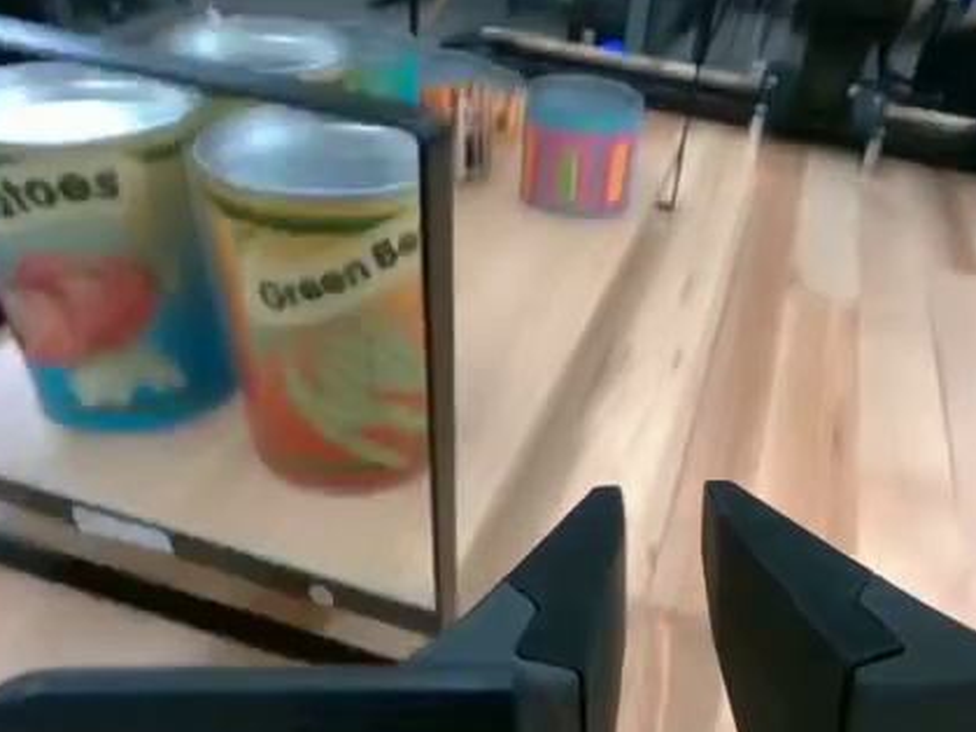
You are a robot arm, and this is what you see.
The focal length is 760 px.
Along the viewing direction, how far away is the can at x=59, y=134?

19.4 centimetres from the camera.

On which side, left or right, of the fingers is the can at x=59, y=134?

The can at x=59, y=134? left.

